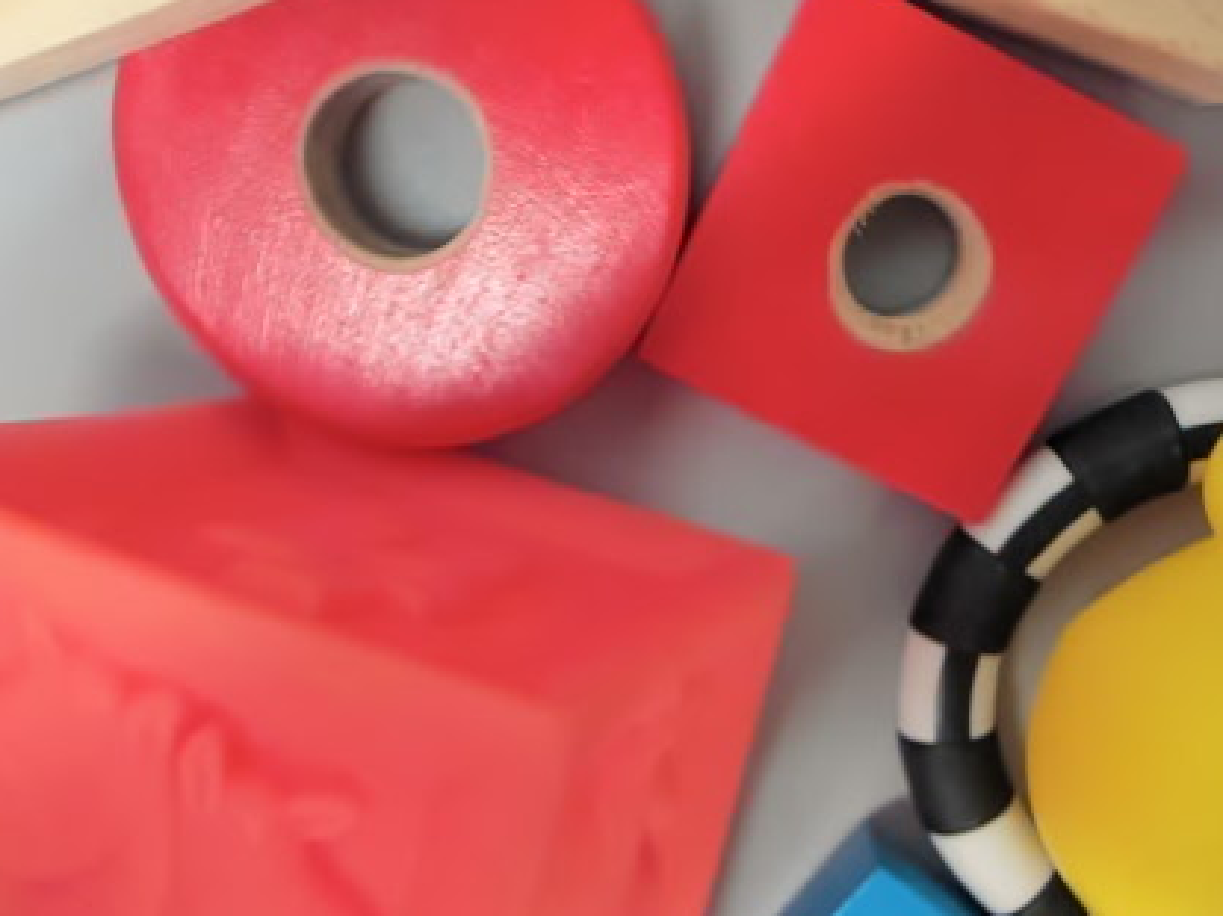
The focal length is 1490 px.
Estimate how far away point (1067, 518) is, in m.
0.135
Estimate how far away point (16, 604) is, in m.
0.093
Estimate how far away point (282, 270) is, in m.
0.124
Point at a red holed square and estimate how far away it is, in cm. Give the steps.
Position in the image: (890, 116)
Endpoints: (815, 440), (1007, 57)
Span in pixels = √((1007 − 815)² + (440 − 57)²) = 428 px
Real span ≈ 3.5 cm
Distance from the camera = focal length × real span ÷ span in pixels = 1490 × 3.5 ÷ 428 = 12.2 cm
